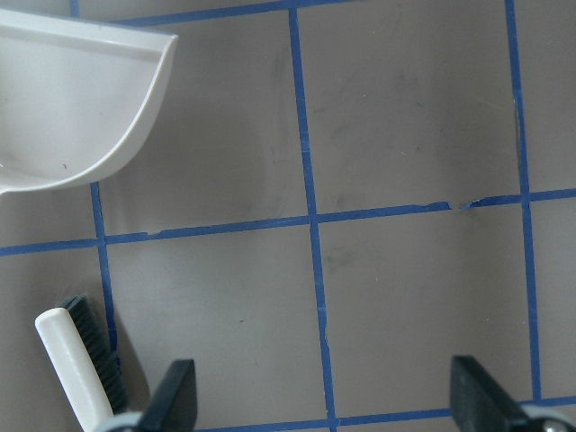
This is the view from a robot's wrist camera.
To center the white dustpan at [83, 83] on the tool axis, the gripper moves 24.2 cm to the left and 17.7 cm up.
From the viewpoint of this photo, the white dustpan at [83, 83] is 45.9 cm away.
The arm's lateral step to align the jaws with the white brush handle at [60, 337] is 24.9 cm to the left.
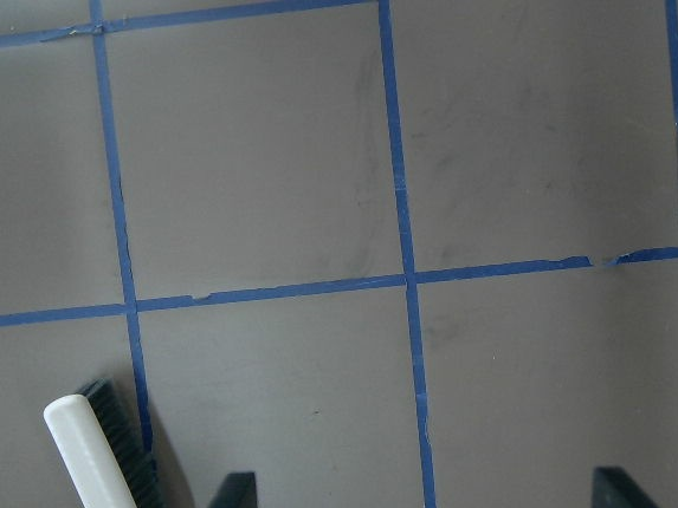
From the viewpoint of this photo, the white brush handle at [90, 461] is 42.9 cm away.
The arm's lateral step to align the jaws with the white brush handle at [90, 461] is 24.2 cm to the left.
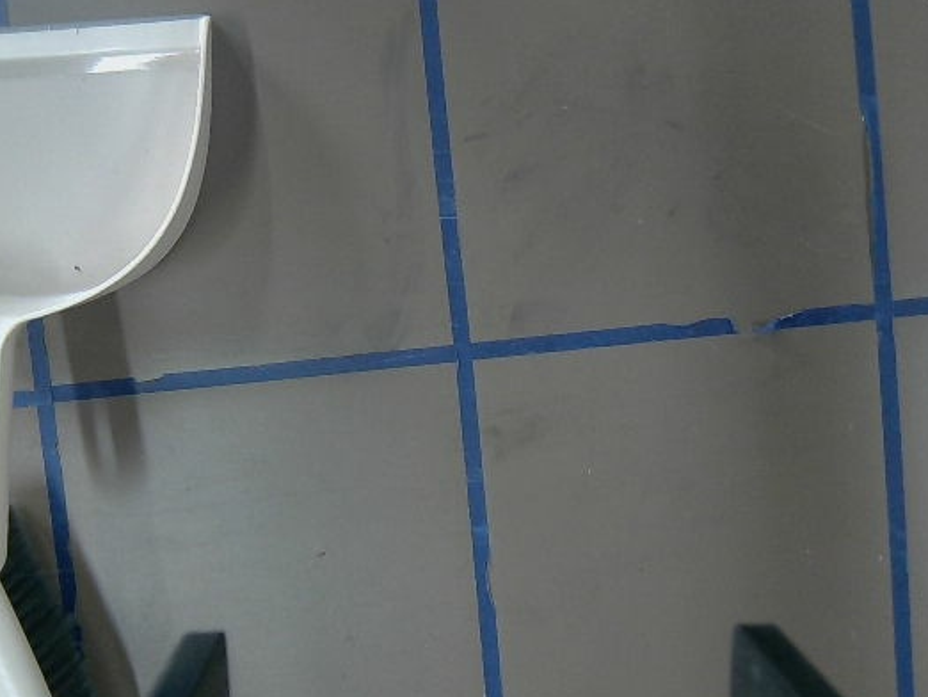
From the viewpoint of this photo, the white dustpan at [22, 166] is 46.3 cm away.
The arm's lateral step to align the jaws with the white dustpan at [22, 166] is 23.5 cm to the left.
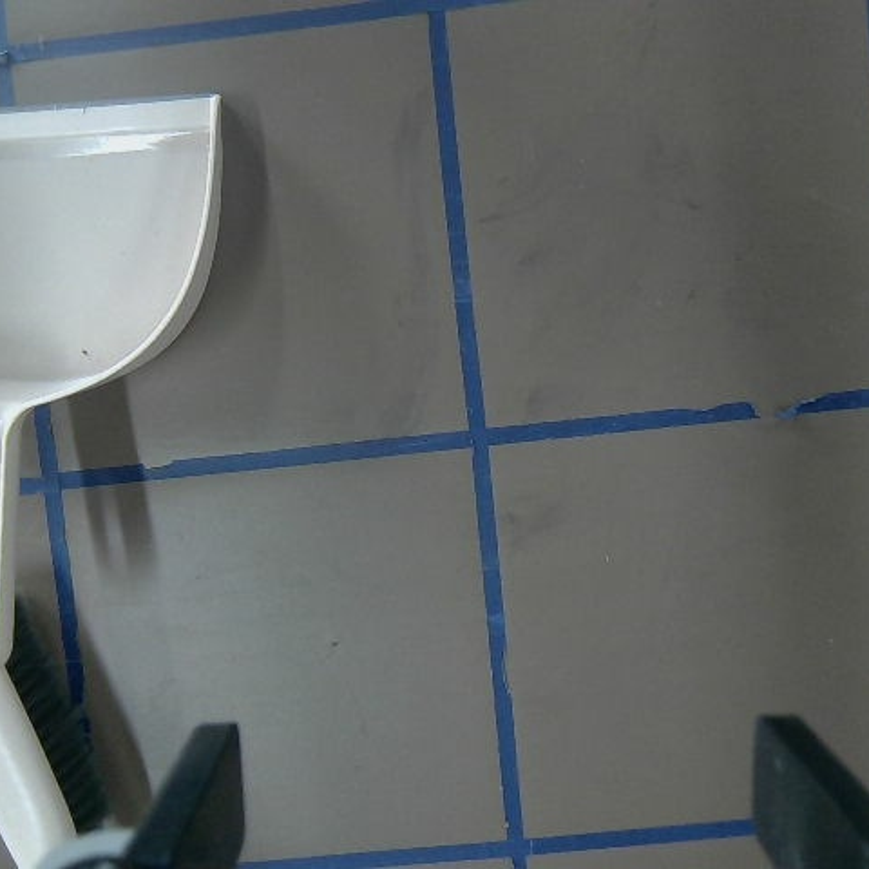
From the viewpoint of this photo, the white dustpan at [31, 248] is 46.3 cm away.
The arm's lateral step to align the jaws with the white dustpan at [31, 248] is 23.4 cm to the left.
